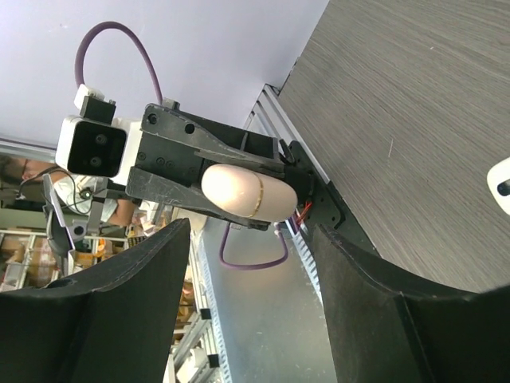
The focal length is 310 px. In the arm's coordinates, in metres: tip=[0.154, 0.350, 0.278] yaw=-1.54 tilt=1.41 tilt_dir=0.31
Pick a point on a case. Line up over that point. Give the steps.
Case: at (247, 194)
Spot straight below the gripper: (505, 268)
Gap right in the picture ≈ 0.004 m
Gap up in the picture ≈ 0.015 m
Picture right, in the arm's axes = (cos(yaw), sin(yaw)) = (cos(-1.54), sin(-1.54)) = (0.031, -1.000)
Picture up, in the arm's axes = (-sin(yaw), cos(yaw)) = (1.000, 0.031)
Move = gap right × picture right + gap up × picture up = 0.004 × (0.031, -1.000) + 0.015 × (1.000, 0.031) = (0.015, -0.004) m
New position = tip + move = (0.154, 0.350) + (0.015, -0.004) = (0.169, 0.346) m
Distance to move = √(0.015² + (-0.004)²) = 0.016 m
Lined up before the move (within 0.02 m)? 0.016 < 0.02, so yes
